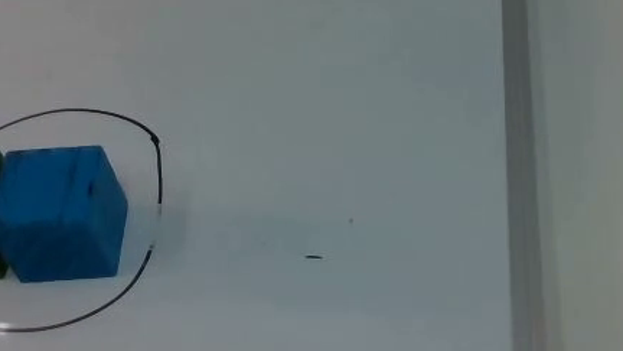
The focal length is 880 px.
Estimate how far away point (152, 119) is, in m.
0.54
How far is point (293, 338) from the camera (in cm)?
44.2
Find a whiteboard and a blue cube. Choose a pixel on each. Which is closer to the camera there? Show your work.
Whiteboard: pixel (317, 87), depth: about 55.9 cm
Blue cube: pixel (58, 213), depth: about 43.2 cm
Compare the depths: 43.2 < 55.9
Closer to the camera: blue cube
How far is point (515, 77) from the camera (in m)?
0.56
